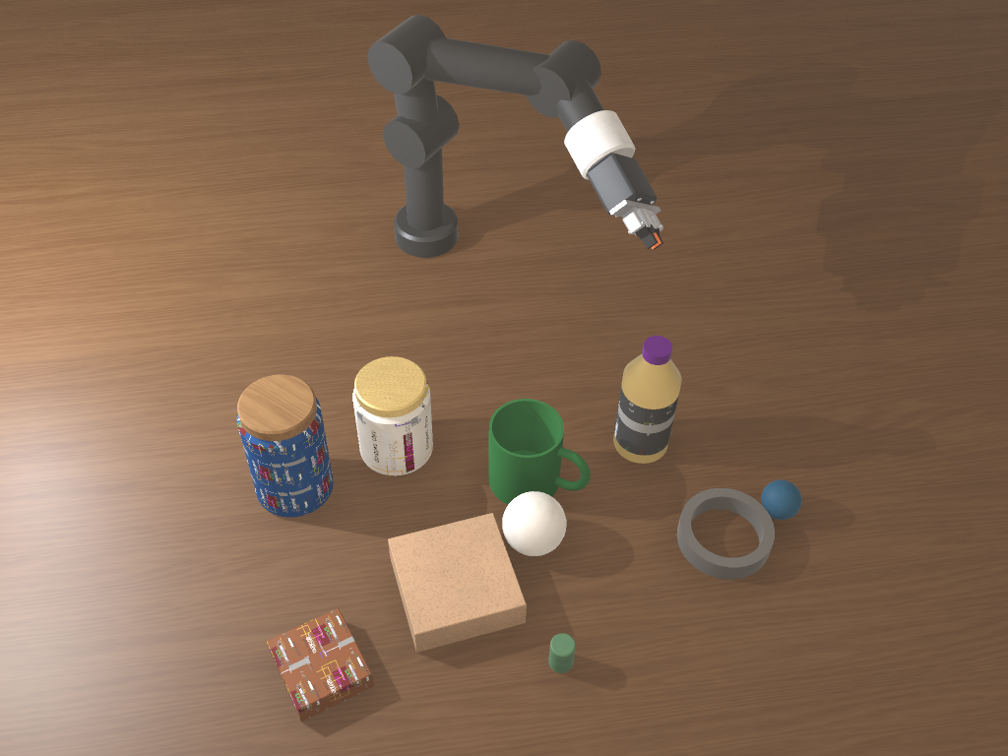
Could you work out the distance between the box at column 320, row 664 and the mug at column 529, row 437? Answer in a sentence.
Answer: Measured point to point, the box at column 320, row 664 and the mug at column 529, row 437 are 34.0 centimetres apart.
For this image, determine the depth of the spot at column 481, row 6. Answer in a sentence.
Answer: The scene depth at the spot at column 481, row 6 is 185.1 centimetres.
Distance, the ball at column 782, row 499 to the spot at column 828, row 540? Answer in a sentence.
Answer: Measured in 3D, the distance from the ball at column 782, row 499 to the spot at column 828, row 540 is 7.1 centimetres.
Order the box at column 320, row 664 and the mug at column 529, row 437 by distance to the camera: which is closest? Answer in a sentence.
Answer: Between the box at column 320, row 664 and the mug at column 529, row 437, the one closer to the camera is the box.
The ball at column 782, row 499 — depth? Answer in a sentence.
Answer: Measured from the camera, the ball at column 782, row 499 is 114.1 centimetres away.
